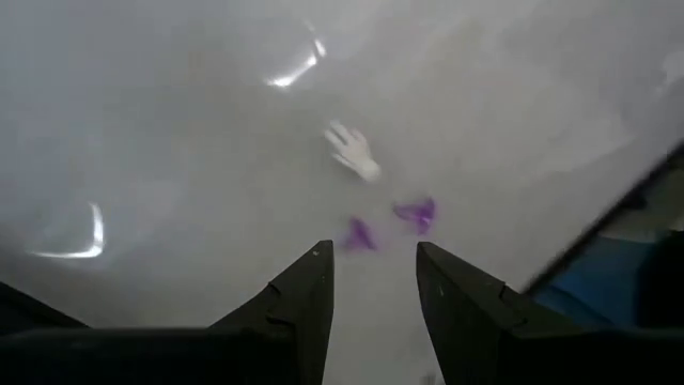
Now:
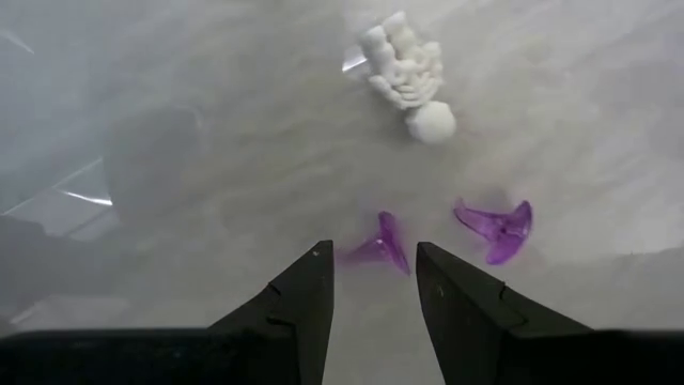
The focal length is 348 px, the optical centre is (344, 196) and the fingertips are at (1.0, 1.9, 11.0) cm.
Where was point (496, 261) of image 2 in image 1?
[421, 232]
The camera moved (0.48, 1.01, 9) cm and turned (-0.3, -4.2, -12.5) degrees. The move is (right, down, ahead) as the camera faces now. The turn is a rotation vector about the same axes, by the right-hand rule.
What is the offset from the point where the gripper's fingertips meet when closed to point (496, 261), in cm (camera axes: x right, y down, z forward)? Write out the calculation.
Match in image 1: (421, 232)
Lens distortion: small
With the camera's turn undone = (421, 232) rotated by (0.3, 4.2, 12.5) degrees = (438, 250)
Shift in x = 438 − 496 = -58 px
Pixels from centre = 438 − 344 = 94 px
Depth = (focal length × move right − pixels from centre × move ahead) ÷ shift = (348 × 0.48 − 94 × 9) ÷ (-58) = (167.04 − 846) ÷ (-58) = -678.96 ÷ (-58) = 11.7 cm
Right of the camera = (x − centre x) × depth ÷ focal length = (496 − 344) × 11.7 ÷ 348 = 5.1 cm
Down from the camera = (y − centre y) × depth ÷ focal length = (261 − 196) × 11.7 ÷ 348 = 2.2 cm
Offset = (right, down, depth) − fingertips = (5.1, 2.2, 11.7) − (1.0, 1.9, 11.0) = (4.1, 0.3, 0.7) cm
Is that point where the fingertips would close? maybe
